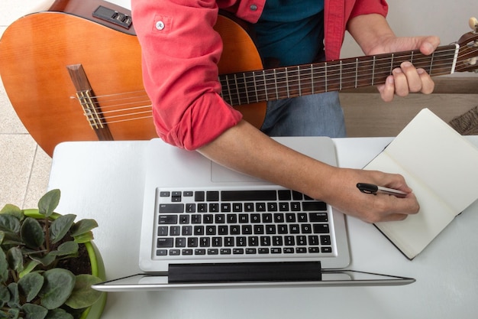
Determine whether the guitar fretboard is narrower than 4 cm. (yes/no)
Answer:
No
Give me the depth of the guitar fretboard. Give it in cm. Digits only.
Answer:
115.7
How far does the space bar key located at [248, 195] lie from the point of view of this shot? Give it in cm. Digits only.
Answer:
95.7
